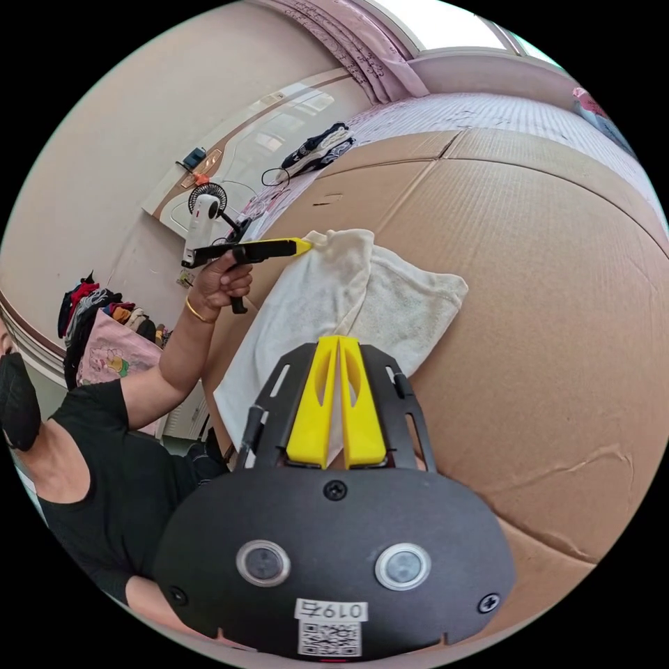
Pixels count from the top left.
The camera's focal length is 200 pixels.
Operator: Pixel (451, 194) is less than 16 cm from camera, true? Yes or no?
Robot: no
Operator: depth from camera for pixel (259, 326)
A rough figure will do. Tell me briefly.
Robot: Roughly 44 cm from the viewpoint.
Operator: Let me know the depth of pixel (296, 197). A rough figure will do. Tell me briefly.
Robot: 84 cm, roughly.
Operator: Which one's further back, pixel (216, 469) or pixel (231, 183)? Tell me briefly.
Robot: Pixel (231, 183) is more distant.
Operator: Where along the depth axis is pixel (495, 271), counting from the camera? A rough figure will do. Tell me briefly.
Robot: Roughly 22 cm from the viewpoint.
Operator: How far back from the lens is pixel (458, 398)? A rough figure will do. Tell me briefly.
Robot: It's about 20 cm away.
